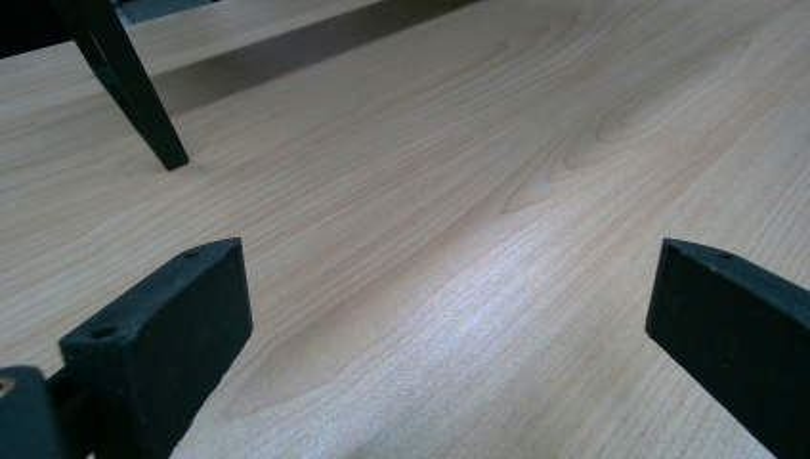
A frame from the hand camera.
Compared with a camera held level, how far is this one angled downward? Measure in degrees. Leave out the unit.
44

